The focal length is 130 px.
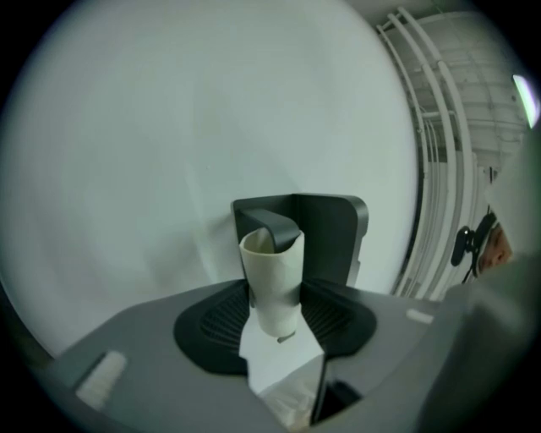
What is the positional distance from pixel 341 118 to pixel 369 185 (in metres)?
0.139

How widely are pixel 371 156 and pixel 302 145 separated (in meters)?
0.178

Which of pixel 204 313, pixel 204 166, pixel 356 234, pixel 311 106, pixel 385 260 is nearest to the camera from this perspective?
pixel 204 313

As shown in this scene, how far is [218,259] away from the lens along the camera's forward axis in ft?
0.439

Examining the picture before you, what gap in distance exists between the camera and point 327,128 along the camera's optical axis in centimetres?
15.6

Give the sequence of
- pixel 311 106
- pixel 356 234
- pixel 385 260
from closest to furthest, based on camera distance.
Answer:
pixel 356 234, pixel 311 106, pixel 385 260

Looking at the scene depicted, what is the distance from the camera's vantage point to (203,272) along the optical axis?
0.129 m

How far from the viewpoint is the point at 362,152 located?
19.2 cm

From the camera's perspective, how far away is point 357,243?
0.305 ft

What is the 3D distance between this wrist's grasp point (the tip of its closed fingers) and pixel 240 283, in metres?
0.040

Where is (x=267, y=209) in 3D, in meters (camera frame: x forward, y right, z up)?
(0.141, -0.004, 0.008)

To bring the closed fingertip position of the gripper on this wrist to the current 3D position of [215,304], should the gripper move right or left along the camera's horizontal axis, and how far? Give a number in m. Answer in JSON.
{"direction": "left", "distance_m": 0.036}

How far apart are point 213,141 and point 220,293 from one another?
0.428 feet

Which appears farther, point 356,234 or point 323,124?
point 323,124

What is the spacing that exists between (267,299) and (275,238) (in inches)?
1.83

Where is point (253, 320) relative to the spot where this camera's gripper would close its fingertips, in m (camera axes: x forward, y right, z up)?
(0.057, -0.036, -0.110)

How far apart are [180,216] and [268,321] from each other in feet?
0.415

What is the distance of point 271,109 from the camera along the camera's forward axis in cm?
12.4

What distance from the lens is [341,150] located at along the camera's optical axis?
17.1 cm

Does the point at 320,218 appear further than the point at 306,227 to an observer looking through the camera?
No

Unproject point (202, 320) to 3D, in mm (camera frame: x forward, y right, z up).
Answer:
(43, -30, -46)

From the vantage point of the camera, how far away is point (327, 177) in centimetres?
16.9

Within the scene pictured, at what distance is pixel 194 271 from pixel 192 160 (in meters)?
0.118

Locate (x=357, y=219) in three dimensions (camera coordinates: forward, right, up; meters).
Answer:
(0.087, 0.066, -0.003)

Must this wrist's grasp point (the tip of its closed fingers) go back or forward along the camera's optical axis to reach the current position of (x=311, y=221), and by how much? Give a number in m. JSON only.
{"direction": "forward", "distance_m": 0.026}

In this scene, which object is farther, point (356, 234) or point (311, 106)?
point (311, 106)

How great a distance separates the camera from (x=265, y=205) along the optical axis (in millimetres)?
140
